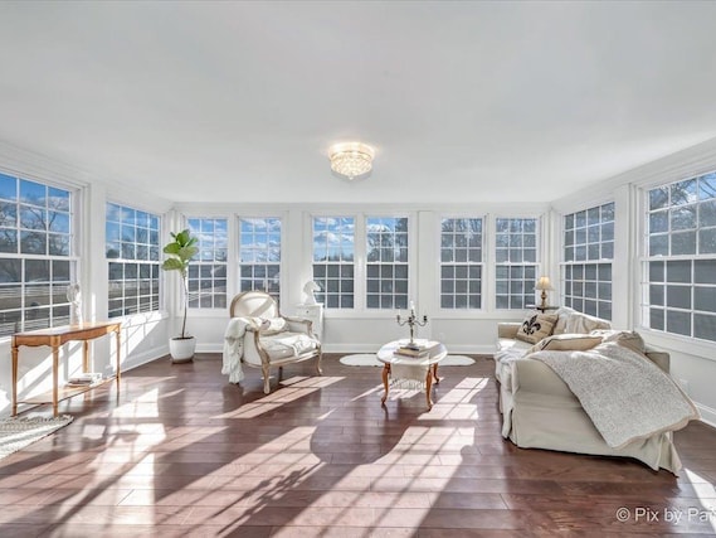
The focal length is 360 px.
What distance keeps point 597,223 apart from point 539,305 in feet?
4.67

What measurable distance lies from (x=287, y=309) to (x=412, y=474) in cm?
392

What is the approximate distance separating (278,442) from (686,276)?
4104mm

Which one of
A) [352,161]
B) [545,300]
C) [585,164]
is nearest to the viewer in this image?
[352,161]

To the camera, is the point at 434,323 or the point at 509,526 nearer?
the point at 509,526

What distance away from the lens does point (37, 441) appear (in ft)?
9.16

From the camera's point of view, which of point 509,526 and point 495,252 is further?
point 495,252

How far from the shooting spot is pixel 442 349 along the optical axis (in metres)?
3.87

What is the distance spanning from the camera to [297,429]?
9.99ft

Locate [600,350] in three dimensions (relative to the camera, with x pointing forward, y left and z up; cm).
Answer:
(268, -184, -62)

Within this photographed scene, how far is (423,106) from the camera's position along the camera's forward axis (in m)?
2.42

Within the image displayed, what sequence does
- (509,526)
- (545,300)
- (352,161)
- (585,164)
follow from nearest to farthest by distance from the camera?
(509,526), (352,161), (585,164), (545,300)

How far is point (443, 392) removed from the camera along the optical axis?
3.93 m

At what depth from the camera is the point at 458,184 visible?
4.56 meters

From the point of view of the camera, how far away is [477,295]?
19.4 ft

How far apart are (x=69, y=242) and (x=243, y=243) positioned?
7.89ft

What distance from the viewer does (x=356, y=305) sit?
598 centimetres

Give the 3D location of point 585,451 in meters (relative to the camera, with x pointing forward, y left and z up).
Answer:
(2.56, -1.65, -1.32)

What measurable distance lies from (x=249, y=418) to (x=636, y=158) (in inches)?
177

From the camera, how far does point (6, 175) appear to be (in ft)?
11.1

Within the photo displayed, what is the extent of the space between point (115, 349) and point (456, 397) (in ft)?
14.1

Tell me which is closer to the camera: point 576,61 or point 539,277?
point 576,61

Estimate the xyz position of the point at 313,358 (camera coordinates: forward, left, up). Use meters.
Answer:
(5.39, 0.67, -1.36)
